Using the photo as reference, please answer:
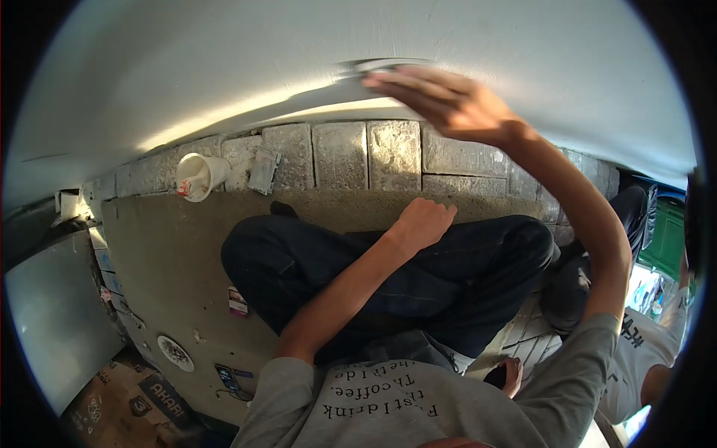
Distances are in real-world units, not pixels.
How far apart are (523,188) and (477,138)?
349 millimetres

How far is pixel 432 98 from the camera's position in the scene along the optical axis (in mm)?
200

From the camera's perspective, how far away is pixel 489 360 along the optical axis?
0.579 meters

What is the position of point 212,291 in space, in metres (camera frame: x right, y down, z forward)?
(-0.391, 0.185, 0.536)

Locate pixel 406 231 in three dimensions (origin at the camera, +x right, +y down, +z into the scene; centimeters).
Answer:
(8.0, 0.9, 33.4)

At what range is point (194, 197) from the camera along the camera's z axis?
358mm

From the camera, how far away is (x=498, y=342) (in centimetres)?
56.1

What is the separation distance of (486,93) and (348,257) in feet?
0.992

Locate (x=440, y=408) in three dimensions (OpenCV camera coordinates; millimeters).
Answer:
(109, 229, 202)

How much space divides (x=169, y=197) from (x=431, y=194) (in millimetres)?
650

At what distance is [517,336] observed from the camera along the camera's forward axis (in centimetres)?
57.2

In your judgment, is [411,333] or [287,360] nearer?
[287,360]

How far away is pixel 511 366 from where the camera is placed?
512mm

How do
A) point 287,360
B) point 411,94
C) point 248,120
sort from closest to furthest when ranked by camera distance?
point 411,94
point 287,360
point 248,120

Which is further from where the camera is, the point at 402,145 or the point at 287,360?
the point at 402,145

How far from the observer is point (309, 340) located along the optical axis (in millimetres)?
308

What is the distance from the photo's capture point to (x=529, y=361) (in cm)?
61.2

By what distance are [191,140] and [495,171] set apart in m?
0.717

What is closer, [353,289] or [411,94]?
[411,94]

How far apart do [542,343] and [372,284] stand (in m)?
0.881

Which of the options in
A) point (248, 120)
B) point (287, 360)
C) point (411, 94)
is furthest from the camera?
point (248, 120)

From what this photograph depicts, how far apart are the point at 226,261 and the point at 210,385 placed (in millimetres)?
871

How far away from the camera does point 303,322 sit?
1.058ft
